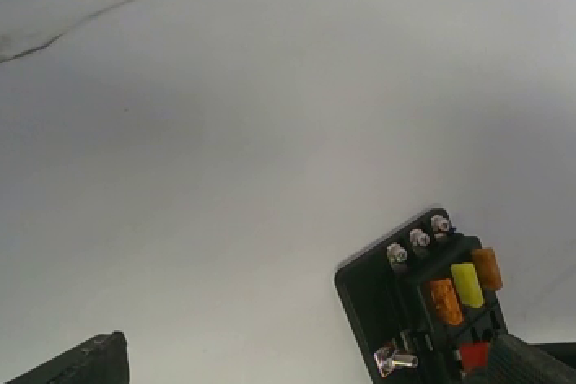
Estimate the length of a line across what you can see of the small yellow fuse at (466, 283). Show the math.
Physical size ~ 1.8 cm
Opposite edges: (461, 263), (473, 306)
Size in pixels = sqrt((473 - 461)**2 + (306 - 263)**2) = 45 px
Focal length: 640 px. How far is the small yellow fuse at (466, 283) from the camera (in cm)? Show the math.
Distance from the camera = focal length * physical size / size in pixels = 640 * 1.8 / 45 = 25.6 cm
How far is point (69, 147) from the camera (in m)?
0.193
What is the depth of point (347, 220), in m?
0.259
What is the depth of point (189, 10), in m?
0.217
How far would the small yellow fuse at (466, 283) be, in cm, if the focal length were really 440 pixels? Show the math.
Distance from the camera = focal length * physical size / size in pixels = 440 * 1.8 / 45 = 17.6 cm
